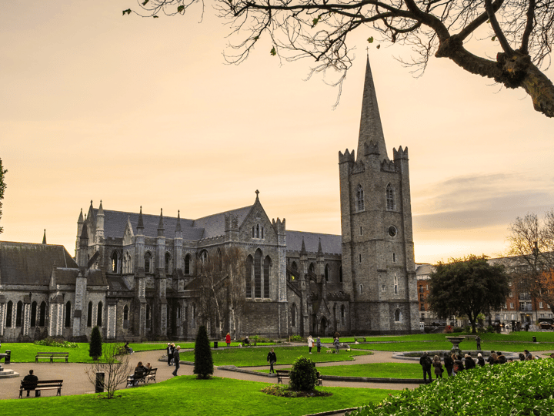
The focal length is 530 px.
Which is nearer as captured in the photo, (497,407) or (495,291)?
(497,407)

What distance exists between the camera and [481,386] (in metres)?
11.5

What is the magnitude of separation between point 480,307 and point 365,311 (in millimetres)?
16933

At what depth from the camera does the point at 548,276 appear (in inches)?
2432

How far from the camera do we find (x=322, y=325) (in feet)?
244

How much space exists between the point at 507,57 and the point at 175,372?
82.7 feet

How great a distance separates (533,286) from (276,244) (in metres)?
33.8

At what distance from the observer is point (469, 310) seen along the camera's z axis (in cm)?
6506

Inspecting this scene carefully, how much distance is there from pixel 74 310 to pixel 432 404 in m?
51.7

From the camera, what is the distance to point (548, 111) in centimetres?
714

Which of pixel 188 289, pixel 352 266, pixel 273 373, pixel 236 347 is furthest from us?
pixel 352 266

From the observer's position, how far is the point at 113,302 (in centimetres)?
5810

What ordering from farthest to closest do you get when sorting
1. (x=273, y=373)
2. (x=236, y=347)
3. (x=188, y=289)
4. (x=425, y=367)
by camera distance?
(x=188, y=289)
(x=236, y=347)
(x=273, y=373)
(x=425, y=367)

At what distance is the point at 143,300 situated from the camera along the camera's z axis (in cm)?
5965

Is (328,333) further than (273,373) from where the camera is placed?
Yes

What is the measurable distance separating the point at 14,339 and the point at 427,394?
51833mm

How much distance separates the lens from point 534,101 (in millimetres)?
7394

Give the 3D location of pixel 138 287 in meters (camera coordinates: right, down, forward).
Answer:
(-15.83, 9.13, 59.87)

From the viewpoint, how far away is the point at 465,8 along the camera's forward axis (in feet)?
35.1

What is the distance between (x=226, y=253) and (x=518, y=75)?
55.3 meters

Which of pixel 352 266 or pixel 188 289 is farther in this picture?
pixel 352 266

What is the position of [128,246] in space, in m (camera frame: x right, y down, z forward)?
(-18.44, 4.84, 64.98)

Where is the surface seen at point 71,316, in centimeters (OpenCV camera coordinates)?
(-2175, 1147, 5510)
